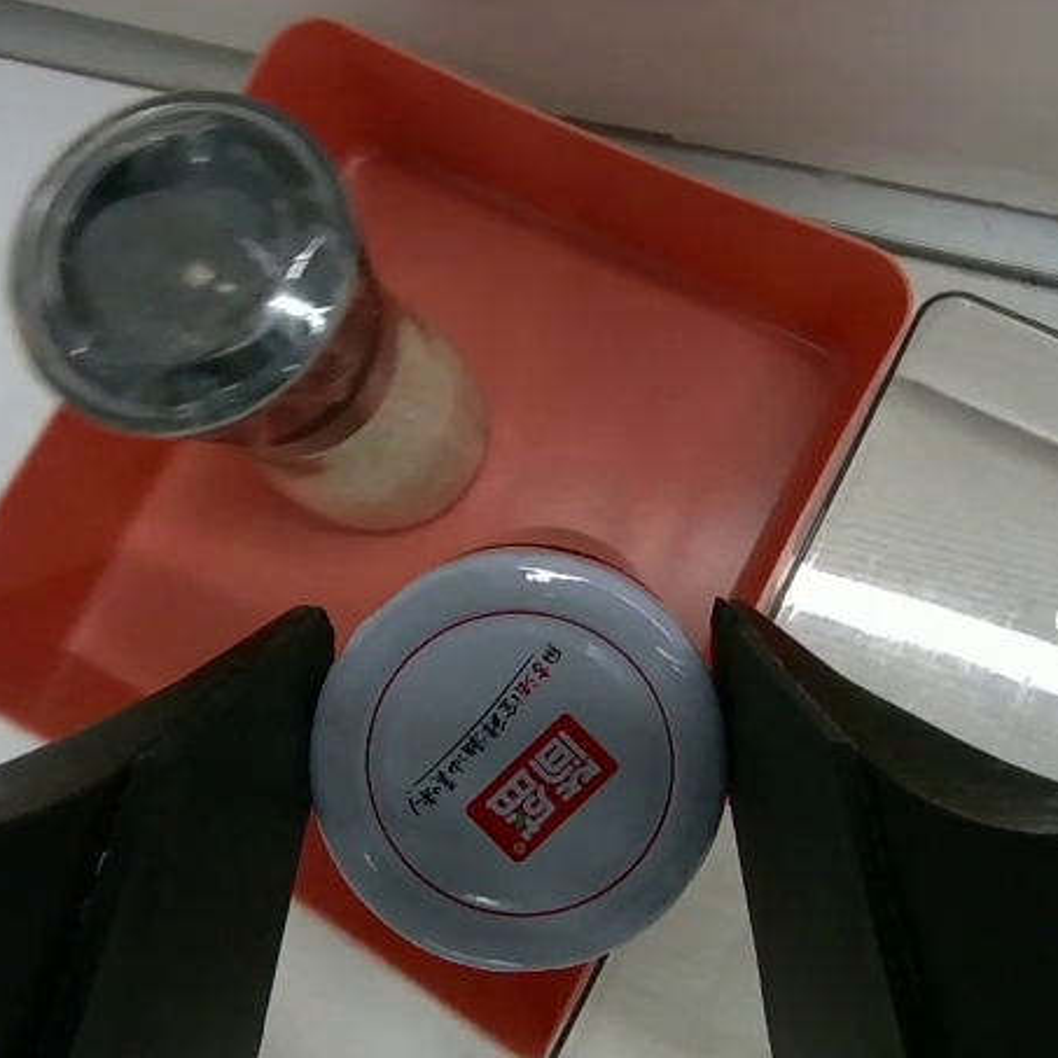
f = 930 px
1. how wide is the grey-lidded jar, more than 40 millimeters?
[a] No
[b] Yes
b
2. Report the point-to-point distance between the grey-lidded jar at (x=202, y=297) and the red tray at (x=673, y=344).
[a] 155 millimeters
[b] 303 millimeters
a
